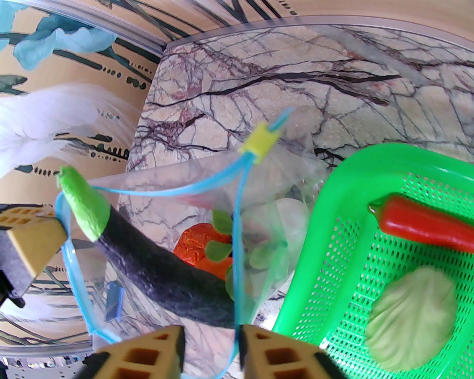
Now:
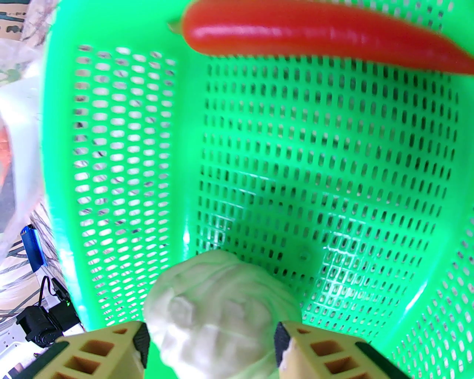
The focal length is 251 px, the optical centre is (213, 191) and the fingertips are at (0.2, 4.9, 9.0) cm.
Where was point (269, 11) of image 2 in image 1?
[423, 221]
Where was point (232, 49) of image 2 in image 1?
[400, 236]
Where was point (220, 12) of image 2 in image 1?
[403, 215]
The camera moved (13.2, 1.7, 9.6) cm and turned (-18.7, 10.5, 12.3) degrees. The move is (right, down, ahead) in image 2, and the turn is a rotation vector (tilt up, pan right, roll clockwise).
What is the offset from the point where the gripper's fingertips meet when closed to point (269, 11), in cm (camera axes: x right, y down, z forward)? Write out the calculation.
Same point in image 1: (423, 221)
Lens distortion: too large to triangulate
Depth by eye ≈ 9.3 cm
Right of the camera ≈ 2.7 cm
Down from the camera ≈ -8.7 cm
Offset = (right, down, depth) − fingertips = (2.7, -8.7, 9.3) − (0.2, 4.9, 9.0) = (2.5, -13.6, 0.3) cm
Would closing now pinch that exact spot? no
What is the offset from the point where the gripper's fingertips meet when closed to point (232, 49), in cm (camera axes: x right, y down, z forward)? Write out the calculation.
Same point in image 1: (400, 236)
Lens distortion: too large to triangulate
Depth by eye ≈ 11.4 cm
Right of the camera ≈ 1.0 cm
Down from the camera ≈ -7.4 cm
Offset = (right, down, depth) − fingertips = (1.0, -7.4, 11.4) − (0.2, 4.9, 9.0) = (0.8, -12.3, 2.4) cm
Would closing now pinch that exact spot? no
